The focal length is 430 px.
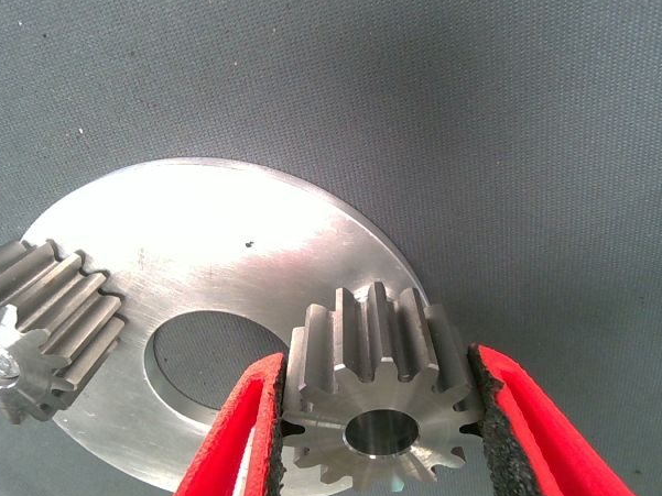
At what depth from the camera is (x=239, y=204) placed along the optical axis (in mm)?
110

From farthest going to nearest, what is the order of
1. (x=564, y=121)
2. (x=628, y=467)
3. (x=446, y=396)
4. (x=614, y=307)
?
(x=628, y=467) > (x=614, y=307) > (x=564, y=121) > (x=446, y=396)

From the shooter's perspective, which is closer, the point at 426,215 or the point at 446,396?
the point at 446,396

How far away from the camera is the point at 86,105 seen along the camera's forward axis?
0.351 feet

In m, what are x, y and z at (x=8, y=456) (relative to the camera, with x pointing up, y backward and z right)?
(-0.086, -0.172, -0.132)

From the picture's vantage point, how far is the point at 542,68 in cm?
9.7

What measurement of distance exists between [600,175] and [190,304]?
11.7cm

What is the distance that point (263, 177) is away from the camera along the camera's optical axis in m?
0.107

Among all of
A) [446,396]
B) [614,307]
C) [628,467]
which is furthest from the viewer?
[628,467]

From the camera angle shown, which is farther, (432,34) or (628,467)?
(628,467)

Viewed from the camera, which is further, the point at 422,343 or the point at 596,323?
the point at 596,323

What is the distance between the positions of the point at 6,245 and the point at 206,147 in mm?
62

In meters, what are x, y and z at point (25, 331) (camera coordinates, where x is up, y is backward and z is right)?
(-0.020, -0.099, -0.072)

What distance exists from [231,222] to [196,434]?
0.287 ft

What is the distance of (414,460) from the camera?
90 mm

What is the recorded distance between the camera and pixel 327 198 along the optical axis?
4.30 inches

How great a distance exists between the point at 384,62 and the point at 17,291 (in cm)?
10.5

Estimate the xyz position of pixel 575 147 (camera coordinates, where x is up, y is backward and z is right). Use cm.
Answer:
(2.5, -10.4, 6.1)

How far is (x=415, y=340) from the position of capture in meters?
0.083

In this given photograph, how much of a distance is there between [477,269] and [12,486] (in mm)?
213

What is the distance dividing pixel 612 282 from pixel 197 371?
0.434 ft

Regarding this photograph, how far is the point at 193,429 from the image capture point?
5.93 inches

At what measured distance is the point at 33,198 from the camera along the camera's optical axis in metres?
0.119
